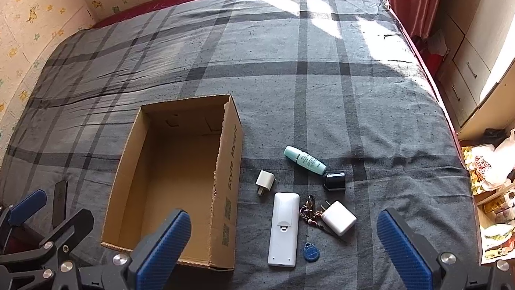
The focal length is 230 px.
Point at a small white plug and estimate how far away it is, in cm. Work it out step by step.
Position in the image: (266, 179)
Edge pixels: (259, 195), (268, 172)
Span in pixels = sqrt((268 - 259)^2 + (195 - 172)^2) = 25 px
Physical span: about 4.7 cm
Distance = focal length * physical span / span in pixels = 230 * 4.7 / 25 = 43.2 cm
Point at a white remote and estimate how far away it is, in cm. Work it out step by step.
Position in the image: (286, 204)
Edge pixels: (271, 228), (297, 230)
Span in pixels = sqrt((297 - 271)^2 + (230 - 228)^2) = 26 px
Physical span: about 4.5 cm
Distance = focal length * physical span / span in pixels = 230 * 4.5 / 26 = 39.8 cm
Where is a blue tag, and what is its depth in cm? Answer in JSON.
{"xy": [311, 254], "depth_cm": 35.0}
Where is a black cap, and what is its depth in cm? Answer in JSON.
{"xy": [333, 181], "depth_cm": 39.3}
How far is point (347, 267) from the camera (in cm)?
33.6
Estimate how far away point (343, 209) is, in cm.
37.4
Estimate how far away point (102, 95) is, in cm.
61.7
